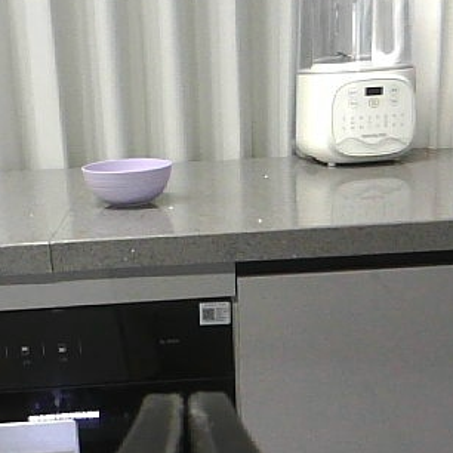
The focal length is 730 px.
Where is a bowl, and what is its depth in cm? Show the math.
Position in the image: (123, 182)
Endpoints: (85, 182), (166, 182)
Size in pixels = 166 - 85 = 81 px
Physical size ≈ 11.5 cm
Depth = focal length * physical size / size in pixels = 730 * 11.5 / 81 = 103.6 cm
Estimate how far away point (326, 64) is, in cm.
129.5
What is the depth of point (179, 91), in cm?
145.1
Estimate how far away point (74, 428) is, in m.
0.967
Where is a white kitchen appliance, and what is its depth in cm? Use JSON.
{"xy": [354, 58], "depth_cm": 132.3}
